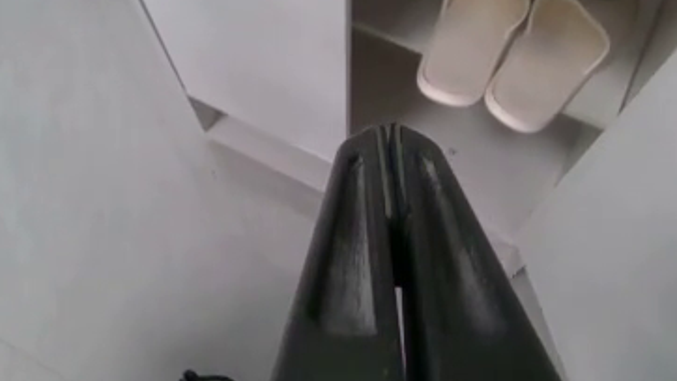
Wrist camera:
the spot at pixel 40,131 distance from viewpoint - 91.8 cm
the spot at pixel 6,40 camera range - 98.3 cm
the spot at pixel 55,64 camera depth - 95.7 cm
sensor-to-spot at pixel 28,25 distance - 98.7 cm
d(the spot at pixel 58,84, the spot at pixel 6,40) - 13.7 cm
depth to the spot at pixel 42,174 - 89.3 cm
